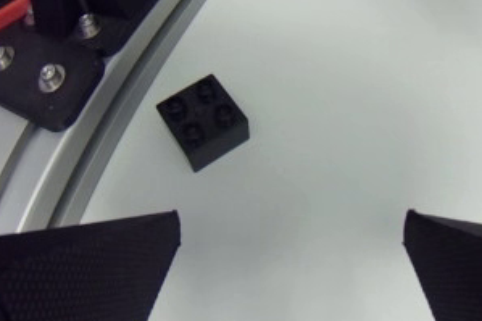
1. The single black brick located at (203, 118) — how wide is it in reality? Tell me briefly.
My estimate is 1.2 in.
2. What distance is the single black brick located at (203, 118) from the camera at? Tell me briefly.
I'd estimate 6.3 in.
